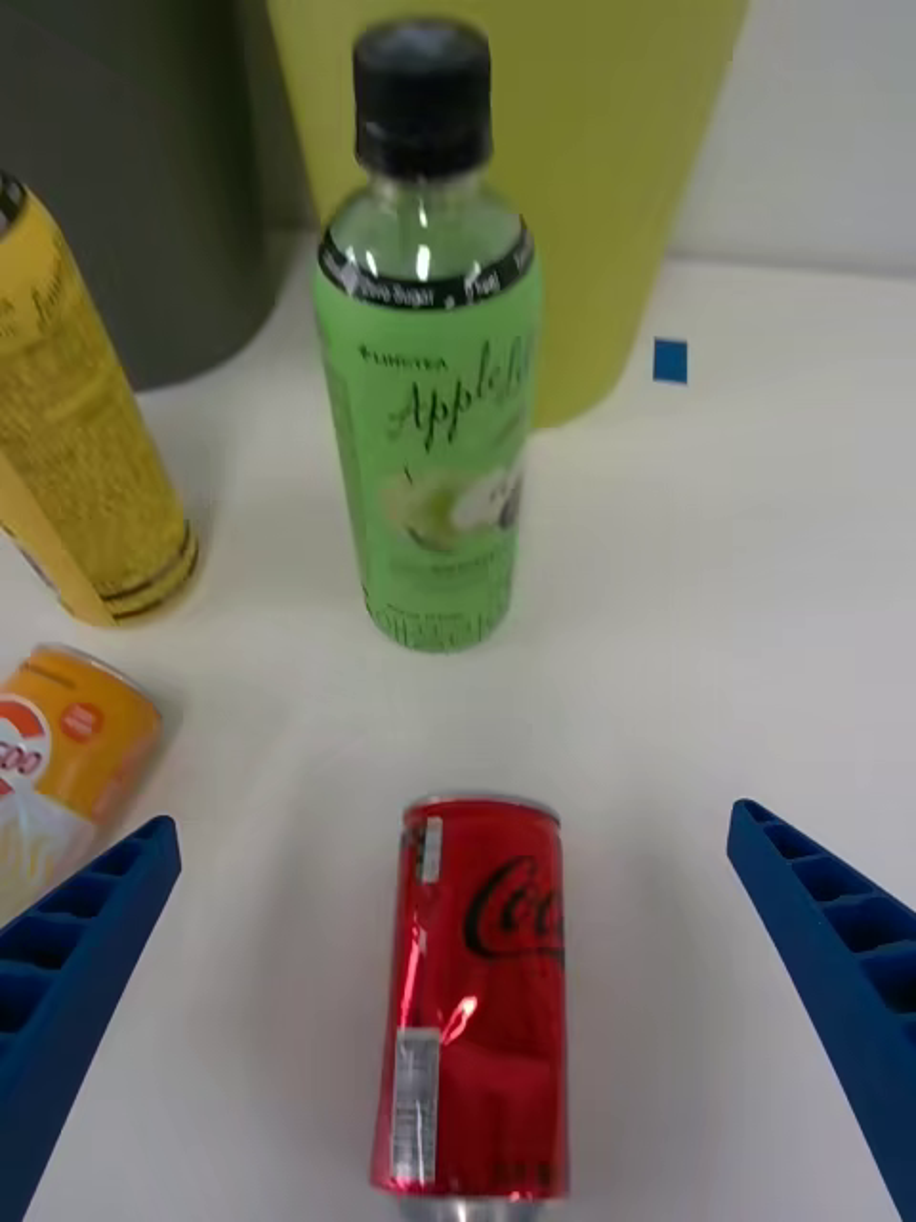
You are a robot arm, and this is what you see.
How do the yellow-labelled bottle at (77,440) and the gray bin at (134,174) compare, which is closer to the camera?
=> The yellow-labelled bottle is closer to the camera.
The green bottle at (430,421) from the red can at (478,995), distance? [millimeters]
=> Straight line: 153 mm.
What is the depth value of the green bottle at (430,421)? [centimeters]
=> Looks like 20.7 cm.
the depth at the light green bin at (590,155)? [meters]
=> Somewhere near 0.271 m.
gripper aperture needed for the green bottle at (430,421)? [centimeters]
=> That'd be about 6.0 cm.
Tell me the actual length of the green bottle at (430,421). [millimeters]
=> I make the green bottle at (430,421) about 205 mm.
